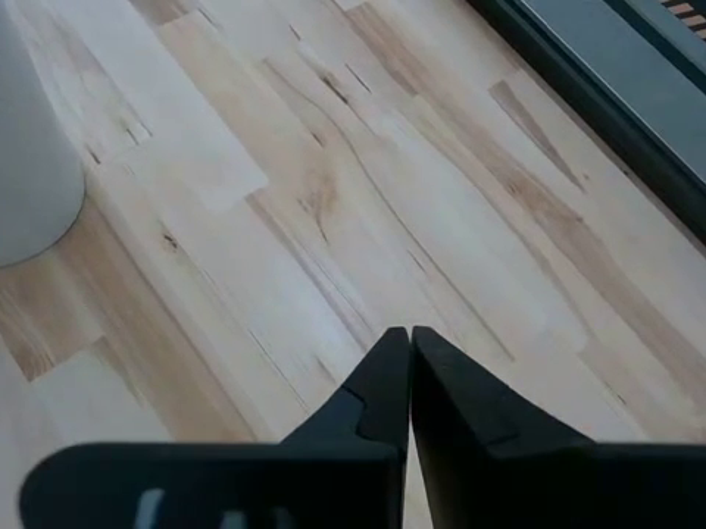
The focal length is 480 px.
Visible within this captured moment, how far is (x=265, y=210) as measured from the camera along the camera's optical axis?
1.010 ft

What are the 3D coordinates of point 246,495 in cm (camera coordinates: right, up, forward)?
(-0.8, -1.7, 3.5)

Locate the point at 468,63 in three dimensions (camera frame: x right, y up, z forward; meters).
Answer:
(0.091, 0.158, 0.375)

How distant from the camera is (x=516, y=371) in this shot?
0.290 metres

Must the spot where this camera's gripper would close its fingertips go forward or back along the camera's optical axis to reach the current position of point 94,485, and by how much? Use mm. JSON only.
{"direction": "back", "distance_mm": 74}

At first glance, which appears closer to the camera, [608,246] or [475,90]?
[608,246]

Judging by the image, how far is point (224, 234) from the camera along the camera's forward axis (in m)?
0.299

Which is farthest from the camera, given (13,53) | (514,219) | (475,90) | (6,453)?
(475,90)

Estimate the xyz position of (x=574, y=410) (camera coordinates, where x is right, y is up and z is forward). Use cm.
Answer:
(13.4, -8.9, 28.5)

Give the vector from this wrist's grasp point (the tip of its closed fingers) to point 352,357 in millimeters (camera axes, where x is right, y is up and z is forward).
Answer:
(-14, -36, 172)

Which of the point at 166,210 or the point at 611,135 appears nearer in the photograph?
the point at 166,210

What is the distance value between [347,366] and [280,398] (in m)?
0.042

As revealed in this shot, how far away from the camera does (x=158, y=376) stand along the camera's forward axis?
0.264 meters

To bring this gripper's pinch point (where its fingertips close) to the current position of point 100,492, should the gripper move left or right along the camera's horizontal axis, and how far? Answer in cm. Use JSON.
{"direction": "left", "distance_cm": 3.2}

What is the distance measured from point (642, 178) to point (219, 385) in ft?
1.087

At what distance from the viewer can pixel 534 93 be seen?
14.65 inches

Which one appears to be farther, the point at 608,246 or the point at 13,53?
the point at 608,246

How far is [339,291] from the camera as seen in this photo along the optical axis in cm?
29.4

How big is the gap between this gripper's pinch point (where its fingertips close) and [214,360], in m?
0.189

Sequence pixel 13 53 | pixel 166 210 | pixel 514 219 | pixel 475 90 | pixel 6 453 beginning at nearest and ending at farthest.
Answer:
1. pixel 13 53
2. pixel 6 453
3. pixel 166 210
4. pixel 514 219
5. pixel 475 90

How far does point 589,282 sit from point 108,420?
0.995ft

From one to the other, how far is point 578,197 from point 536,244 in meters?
0.055

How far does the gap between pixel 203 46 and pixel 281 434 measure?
27.5 cm

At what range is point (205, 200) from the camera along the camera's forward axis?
305mm

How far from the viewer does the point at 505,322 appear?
30.0 cm

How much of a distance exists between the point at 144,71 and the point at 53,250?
0.460 feet

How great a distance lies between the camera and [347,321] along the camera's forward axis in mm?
288
